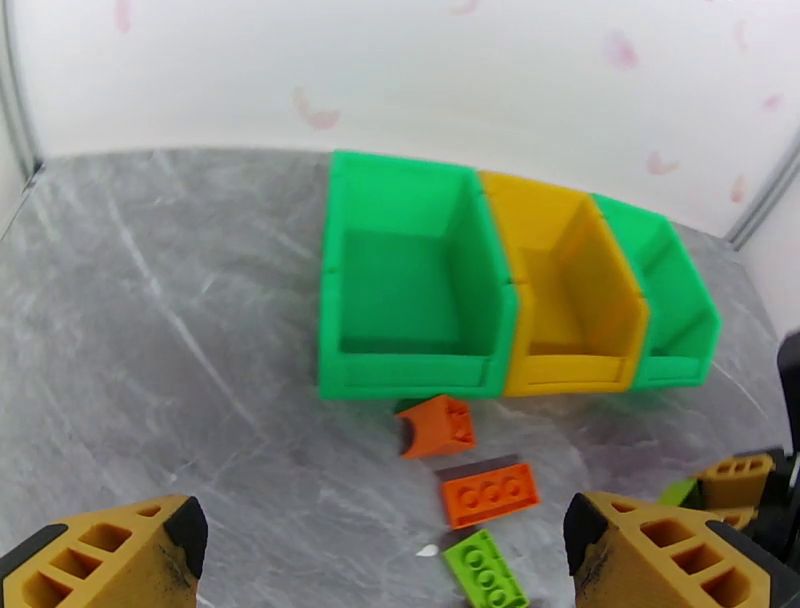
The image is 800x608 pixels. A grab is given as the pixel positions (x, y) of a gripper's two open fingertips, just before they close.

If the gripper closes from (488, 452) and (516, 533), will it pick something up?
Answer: Yes

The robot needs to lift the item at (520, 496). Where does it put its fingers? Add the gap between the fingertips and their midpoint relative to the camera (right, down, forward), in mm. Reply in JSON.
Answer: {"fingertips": [[474, 463], [500, 531]], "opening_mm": 52, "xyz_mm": [67, 121, 255]}

